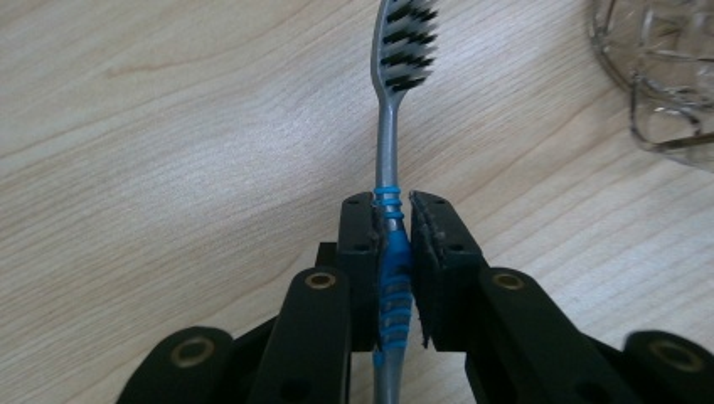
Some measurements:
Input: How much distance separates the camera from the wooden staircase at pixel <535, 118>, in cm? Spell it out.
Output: no wooden staircase visible
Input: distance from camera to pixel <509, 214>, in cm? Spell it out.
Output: thirteen centimetres
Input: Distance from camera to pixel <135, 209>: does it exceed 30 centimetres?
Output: no
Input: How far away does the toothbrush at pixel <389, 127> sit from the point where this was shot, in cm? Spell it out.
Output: nine centimetres
